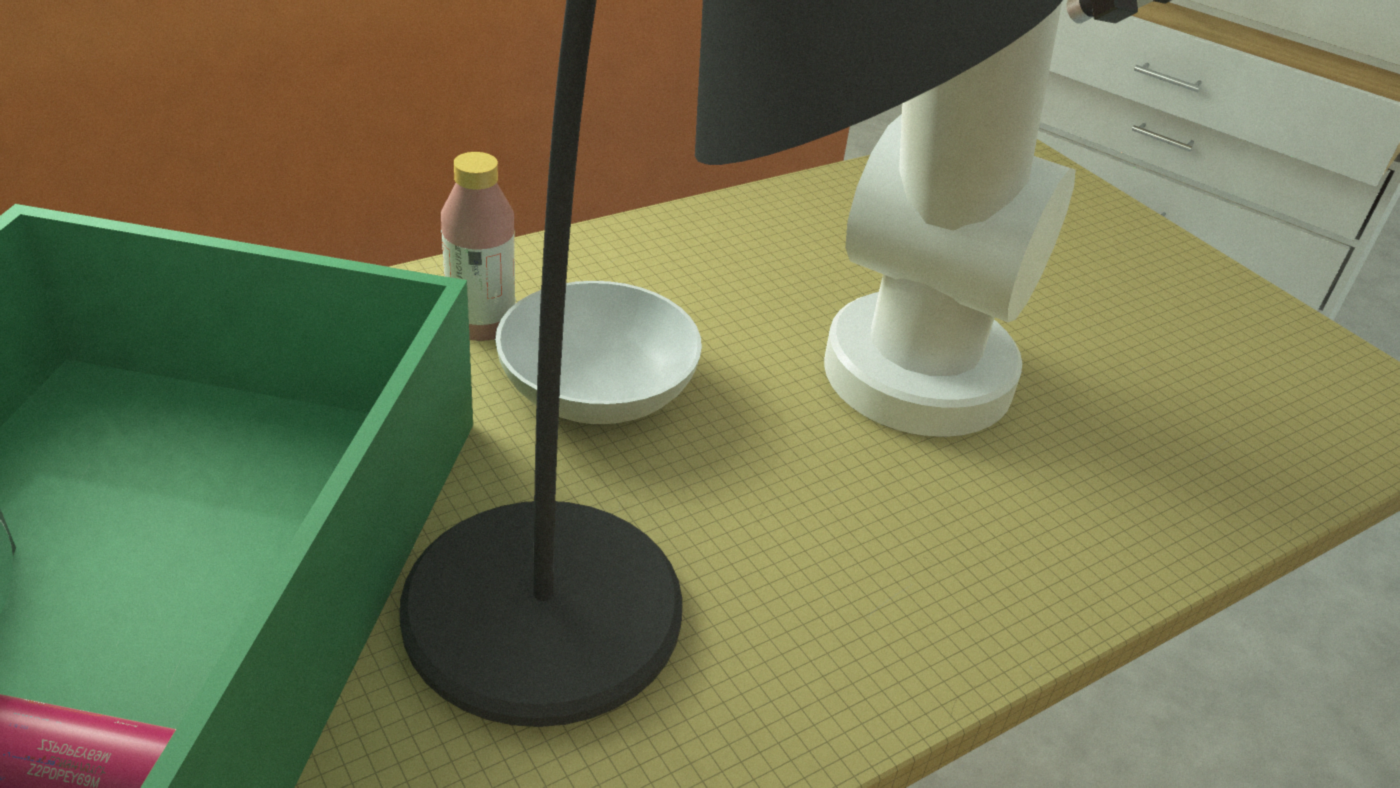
Distance, point column 941, row 96 to the bowl at column 605, row 351?
A. 0.327m
B. 0.161m
-> A
Quick one: depth of the bowl at column 605, row 351?
A. 1.510m
B. 0.875m
-> B
Camera distance of the bottle at column 480, row 242?
A. 2.664m
B. 0.460m
C. 0.826m
D. 1.483m
-> C
How much larger is the depth of point column 780, row 191 than that of point column 646, row 599?
A. 0.205m
B. 0.876m
C. 0.423m
D. 1.814m
-> C
What distance is point column 228, row 233 from the camera at?
A. 1.141m
B. 1.767m
-> A
